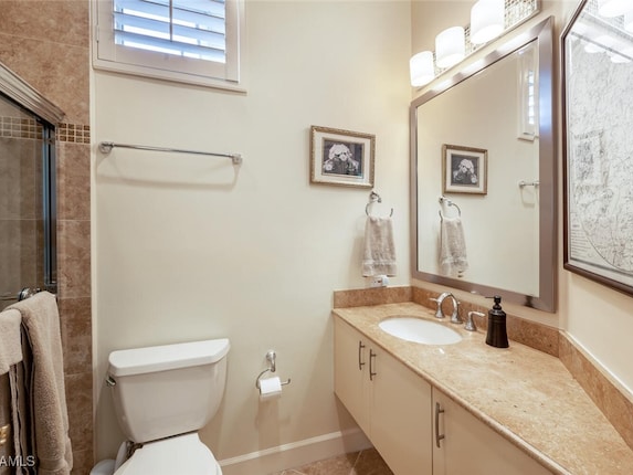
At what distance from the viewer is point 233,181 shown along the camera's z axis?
4.92 feet

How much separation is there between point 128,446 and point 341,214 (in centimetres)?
152

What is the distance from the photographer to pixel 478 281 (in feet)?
4.70

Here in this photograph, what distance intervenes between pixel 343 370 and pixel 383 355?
48 cm

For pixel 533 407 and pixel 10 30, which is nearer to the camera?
pixel 533 407

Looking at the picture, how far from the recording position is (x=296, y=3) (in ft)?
5.30

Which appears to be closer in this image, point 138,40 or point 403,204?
point 138,40

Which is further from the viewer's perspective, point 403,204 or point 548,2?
point 403,204

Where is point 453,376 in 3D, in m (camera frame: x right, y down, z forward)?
(0.44, 0.45, 0.93)

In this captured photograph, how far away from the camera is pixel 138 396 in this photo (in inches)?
47.0

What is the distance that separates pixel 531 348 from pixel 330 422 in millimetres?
1147

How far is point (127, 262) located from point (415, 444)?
4.65ft

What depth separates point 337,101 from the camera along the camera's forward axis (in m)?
1.70

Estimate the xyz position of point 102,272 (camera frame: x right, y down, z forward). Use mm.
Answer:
(-992, 161, 1310)

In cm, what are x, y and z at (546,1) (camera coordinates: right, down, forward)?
(88, -90, 112)

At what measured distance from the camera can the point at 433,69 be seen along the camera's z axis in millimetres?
1654

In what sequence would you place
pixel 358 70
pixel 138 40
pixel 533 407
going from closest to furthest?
pixel 533 407
pixel 138 40
pixel 358 70

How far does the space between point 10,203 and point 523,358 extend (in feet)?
6.37

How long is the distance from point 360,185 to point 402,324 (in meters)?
0.83

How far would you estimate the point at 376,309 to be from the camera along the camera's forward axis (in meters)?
1.71

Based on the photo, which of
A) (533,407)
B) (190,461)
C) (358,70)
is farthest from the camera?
(358,70)

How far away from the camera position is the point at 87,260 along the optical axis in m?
1.27

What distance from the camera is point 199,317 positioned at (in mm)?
1447
